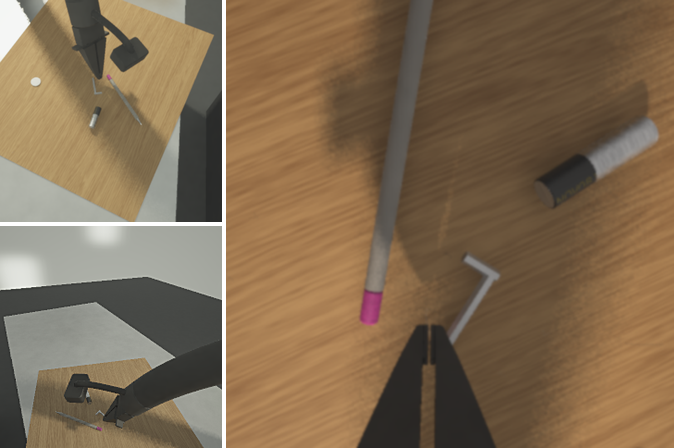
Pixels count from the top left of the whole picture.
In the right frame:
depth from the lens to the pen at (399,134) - 13 centimeters
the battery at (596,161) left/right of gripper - right
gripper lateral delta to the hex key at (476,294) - right: 2 centimeters
